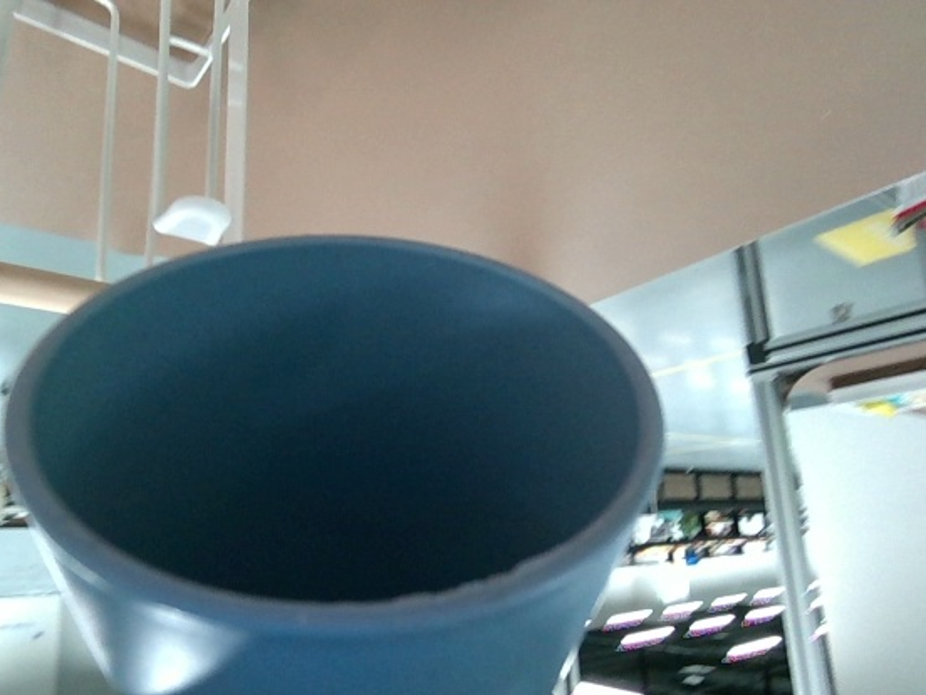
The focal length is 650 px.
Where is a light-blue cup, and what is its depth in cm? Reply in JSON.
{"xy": [334, 477], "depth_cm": 15.6}
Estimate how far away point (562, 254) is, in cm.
64.2
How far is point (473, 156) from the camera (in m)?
0.471
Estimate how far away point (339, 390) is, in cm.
14.4
